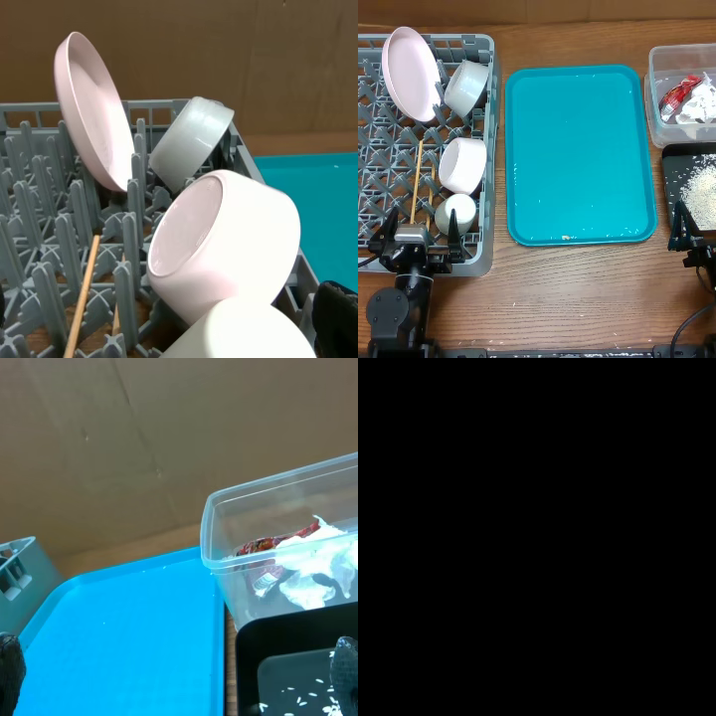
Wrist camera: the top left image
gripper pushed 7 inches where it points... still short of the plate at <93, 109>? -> yes
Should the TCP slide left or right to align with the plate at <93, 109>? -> Pretty sure it's left.
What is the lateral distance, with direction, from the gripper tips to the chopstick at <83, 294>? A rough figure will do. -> Roughly 6 centimeters to the left.
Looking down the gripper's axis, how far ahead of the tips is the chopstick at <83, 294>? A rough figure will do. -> Approx. 13 centimeters.
